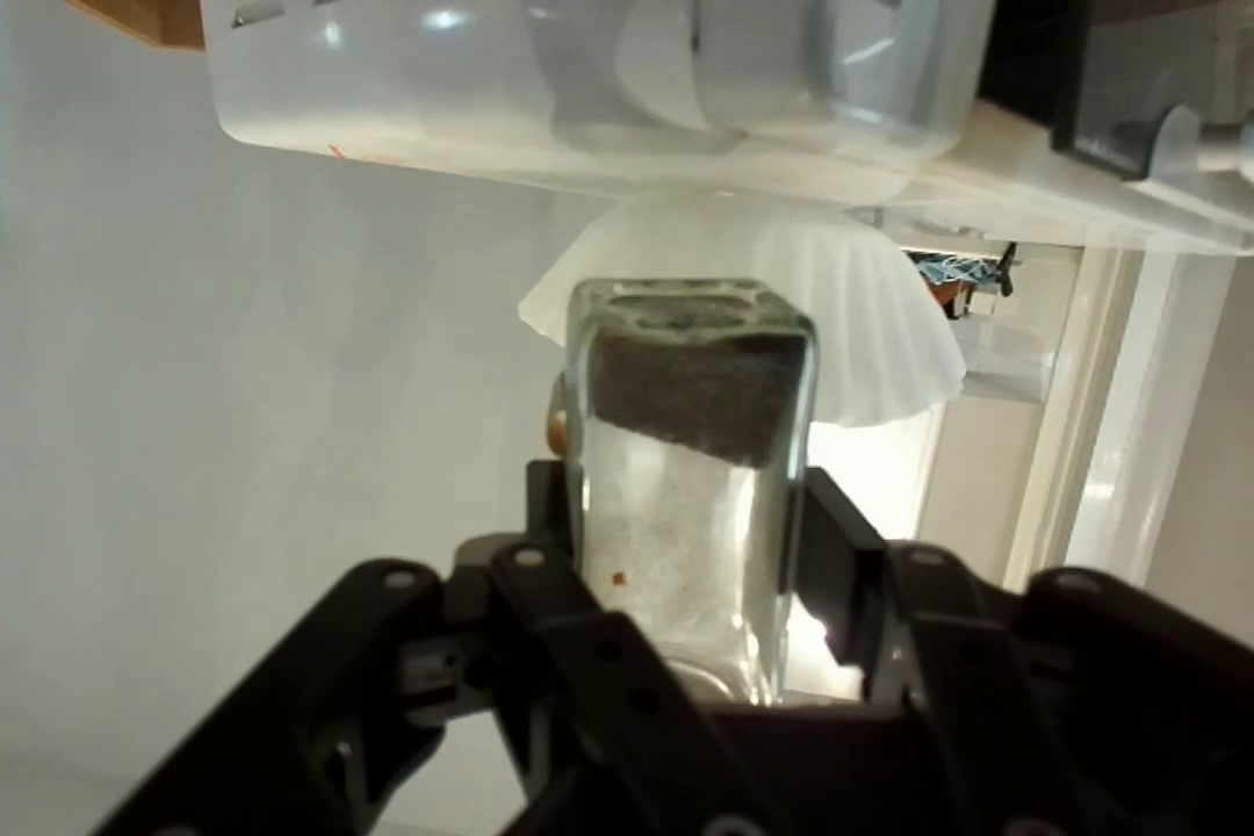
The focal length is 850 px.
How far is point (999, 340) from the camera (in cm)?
290.8
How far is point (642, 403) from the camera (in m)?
0.144
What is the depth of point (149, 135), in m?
1.830
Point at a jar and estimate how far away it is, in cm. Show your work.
Location: (697, 487)
Edge pixels: (566, 471), (797, 495)
Apparent span = sqrt((797 - 566)**2 + (495 - 471)**2) = 232 px
Physical span ~ 4.0 cm
Distance from the camera = focal length * physical span / apparent span = 850 * 4.0 / 232 = 14.7 cm
